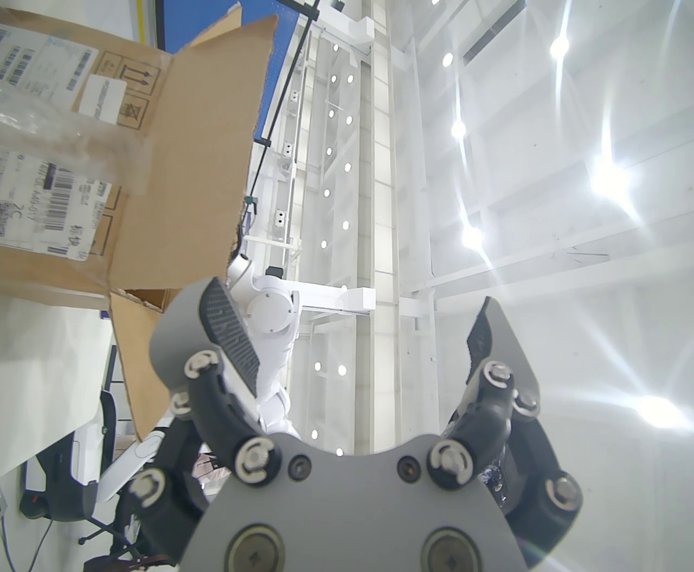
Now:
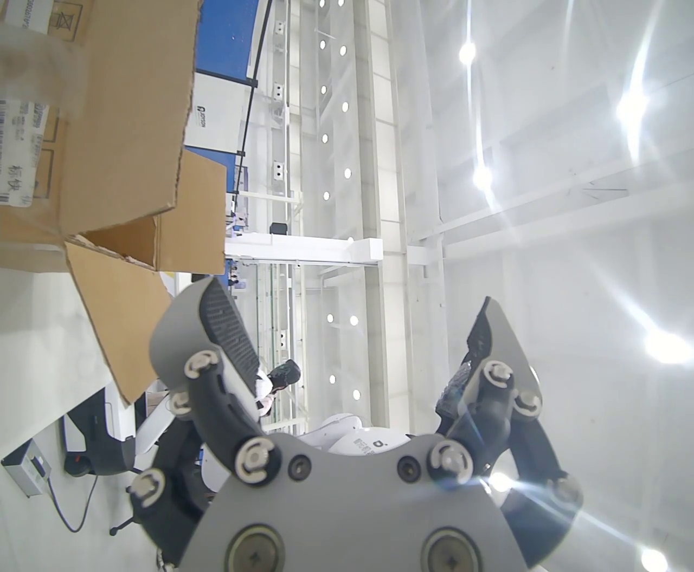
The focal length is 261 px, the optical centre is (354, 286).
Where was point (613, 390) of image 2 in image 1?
[606, 455]
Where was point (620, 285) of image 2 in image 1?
[607, 346]
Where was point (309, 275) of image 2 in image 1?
[300, 320]
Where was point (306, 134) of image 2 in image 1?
[309, 187]
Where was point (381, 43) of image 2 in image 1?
[383, 117]
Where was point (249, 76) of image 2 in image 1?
[264, 136]
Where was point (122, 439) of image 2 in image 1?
[85, 482]
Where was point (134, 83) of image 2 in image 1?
[194, 179]
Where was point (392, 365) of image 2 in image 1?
[380, 420]
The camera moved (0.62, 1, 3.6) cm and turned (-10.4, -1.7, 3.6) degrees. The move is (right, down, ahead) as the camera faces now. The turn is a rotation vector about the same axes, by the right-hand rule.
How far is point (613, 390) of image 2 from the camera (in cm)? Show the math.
Match in image 1: (606, 455)
Lens distortion: too large to triangulate
Depth by eye: about 247.0 cm
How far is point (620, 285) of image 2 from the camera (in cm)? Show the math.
Match in image 1: (607, 346)
Lens distortion: too large to triangulate
Depth by eye: about 244.3 cm
